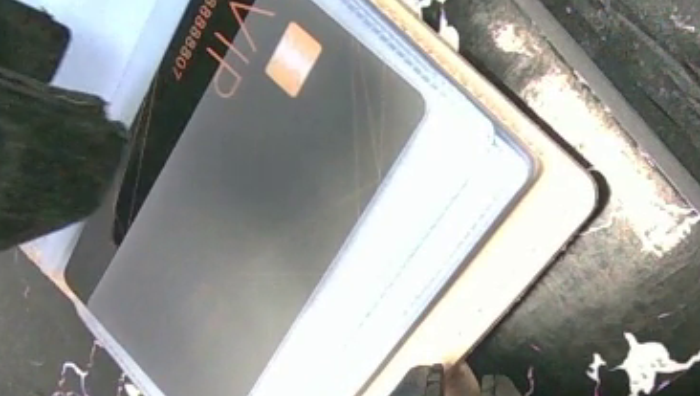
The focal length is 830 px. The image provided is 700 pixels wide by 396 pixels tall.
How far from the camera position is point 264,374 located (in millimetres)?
165

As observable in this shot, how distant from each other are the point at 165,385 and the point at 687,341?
10.9 centimetres

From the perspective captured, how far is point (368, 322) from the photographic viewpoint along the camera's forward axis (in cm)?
15.1

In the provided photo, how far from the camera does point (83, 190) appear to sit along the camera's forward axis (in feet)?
0.35

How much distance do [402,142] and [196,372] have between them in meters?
0.07

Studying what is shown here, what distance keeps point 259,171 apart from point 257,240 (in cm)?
1.3

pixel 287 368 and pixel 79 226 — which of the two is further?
pixel 79 226

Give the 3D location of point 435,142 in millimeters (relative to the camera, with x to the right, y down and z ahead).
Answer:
(15, -9, 141)

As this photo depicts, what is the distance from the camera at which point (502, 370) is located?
146 mm

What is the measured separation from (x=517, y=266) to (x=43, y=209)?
0.240 feet

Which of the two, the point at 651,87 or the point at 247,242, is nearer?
the point at 651,87

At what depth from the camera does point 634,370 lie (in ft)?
0.43

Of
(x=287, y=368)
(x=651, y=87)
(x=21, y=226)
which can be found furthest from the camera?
(x=287, y=368)

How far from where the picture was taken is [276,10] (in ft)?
0.51

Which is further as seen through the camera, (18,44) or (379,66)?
(18,44)

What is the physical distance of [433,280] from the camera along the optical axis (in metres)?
0.14

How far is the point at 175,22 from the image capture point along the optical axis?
17.0 centimetres

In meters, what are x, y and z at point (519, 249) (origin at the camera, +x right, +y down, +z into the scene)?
(0.029, 0.009, 0.138)

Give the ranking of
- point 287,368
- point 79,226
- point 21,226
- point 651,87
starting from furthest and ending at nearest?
point 79,226 > point 287,368 > point 651,87 > point 21,226

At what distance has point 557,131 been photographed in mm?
138

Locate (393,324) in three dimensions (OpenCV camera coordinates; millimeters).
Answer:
(8, 23, 148)

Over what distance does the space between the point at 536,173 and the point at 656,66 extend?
0.086 feet

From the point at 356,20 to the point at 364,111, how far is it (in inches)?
0.63
